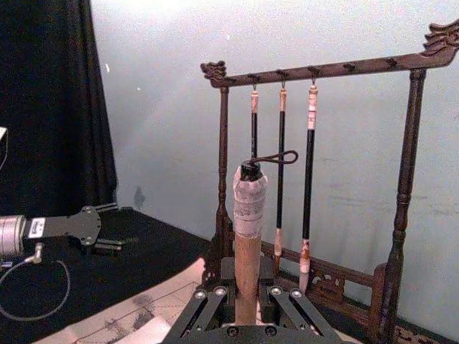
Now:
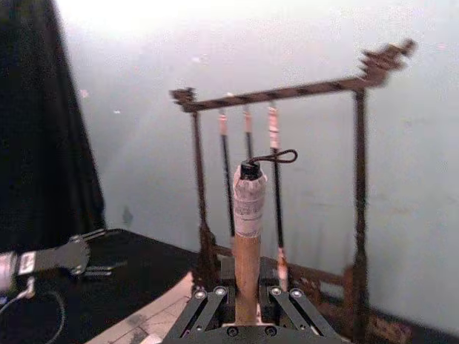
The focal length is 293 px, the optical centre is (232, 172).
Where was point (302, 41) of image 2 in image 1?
[348, 19]
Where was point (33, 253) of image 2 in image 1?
[44, 219]
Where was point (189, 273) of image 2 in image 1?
[200, 259]
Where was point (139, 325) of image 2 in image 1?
[144, 306]
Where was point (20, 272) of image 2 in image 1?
[29, 236]
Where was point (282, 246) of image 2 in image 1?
[307, 237]
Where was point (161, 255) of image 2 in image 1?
[171, 238]
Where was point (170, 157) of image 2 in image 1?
[189, 138]
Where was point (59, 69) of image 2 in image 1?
[84, 40]
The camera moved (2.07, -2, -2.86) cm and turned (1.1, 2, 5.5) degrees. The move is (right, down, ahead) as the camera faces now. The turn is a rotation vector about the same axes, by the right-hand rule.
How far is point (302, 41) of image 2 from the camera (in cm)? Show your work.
Match in image 1: (348, 19)
Lens distortion: small
With the camera's turn undone = (348, 19) rotated by (-1.1, -2, -5.5) degrees = (321, 18)
Shift in y = 18 - 41 = -23 px
Pixels from centre = 18 - 172 = -154 px
Depth = (focal length × move down - pixels from centre × move ahead) / shift = (293 × (-2) - (-154) × (-2.86)) / (-23) = (-586 - 440.44) / (-23) = -1026.44 / (-23) = 44.6 cm
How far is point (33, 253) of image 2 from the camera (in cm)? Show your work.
Match in image 1: (44, 219)
Lens distortion: small
With the camera's turn undone = (44, 219) rotated by (-1.1, -2, -5.5) degrees = (34, 245)
Shift in y = 245 - 253 = -8 px, too small to triangulate
Depth by eye ≈ 44.4 cm
